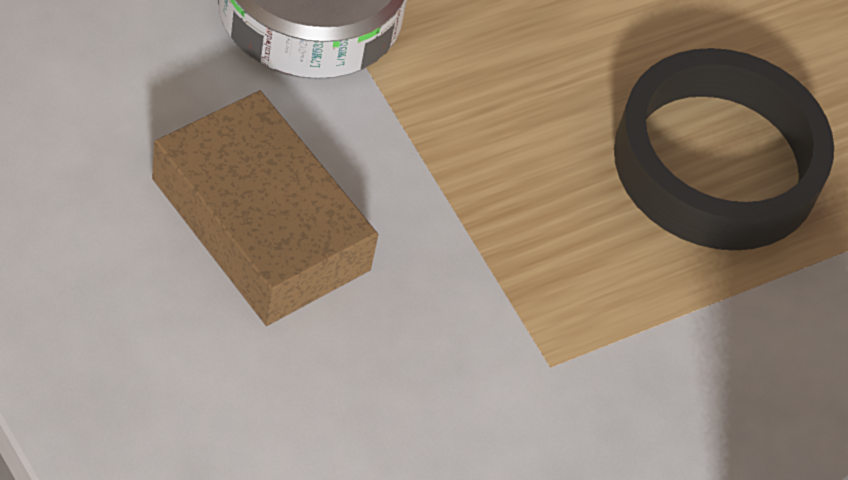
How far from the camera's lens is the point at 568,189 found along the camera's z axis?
3.127 feet

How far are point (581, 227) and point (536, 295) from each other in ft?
0.14

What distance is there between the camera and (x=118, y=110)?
0.94 m

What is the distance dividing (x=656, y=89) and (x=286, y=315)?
200 millimetres

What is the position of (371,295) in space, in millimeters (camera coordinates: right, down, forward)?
(-22, 23, 908)

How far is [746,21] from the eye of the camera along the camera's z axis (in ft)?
3.36

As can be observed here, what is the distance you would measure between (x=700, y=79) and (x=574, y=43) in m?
0.06

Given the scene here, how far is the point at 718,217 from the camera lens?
3.042 ft

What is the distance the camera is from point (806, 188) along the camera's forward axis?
94.1 cm

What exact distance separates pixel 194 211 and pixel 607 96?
20.7 cm

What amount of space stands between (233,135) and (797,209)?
246 mm

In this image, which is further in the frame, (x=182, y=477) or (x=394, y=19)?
(x=394, y=19)

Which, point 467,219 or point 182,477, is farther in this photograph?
point 467,219

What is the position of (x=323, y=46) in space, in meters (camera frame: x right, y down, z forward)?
(-0.044, -0.085, 0.944)

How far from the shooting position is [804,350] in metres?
0.92

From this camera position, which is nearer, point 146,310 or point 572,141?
point 146,310

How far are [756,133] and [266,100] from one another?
0.752 feet

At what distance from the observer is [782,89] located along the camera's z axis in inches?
38.28

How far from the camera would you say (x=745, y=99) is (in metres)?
0.99

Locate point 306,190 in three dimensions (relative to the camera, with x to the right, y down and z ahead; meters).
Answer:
(-0.049, -0.021, 0.898)

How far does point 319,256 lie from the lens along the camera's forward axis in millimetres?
880
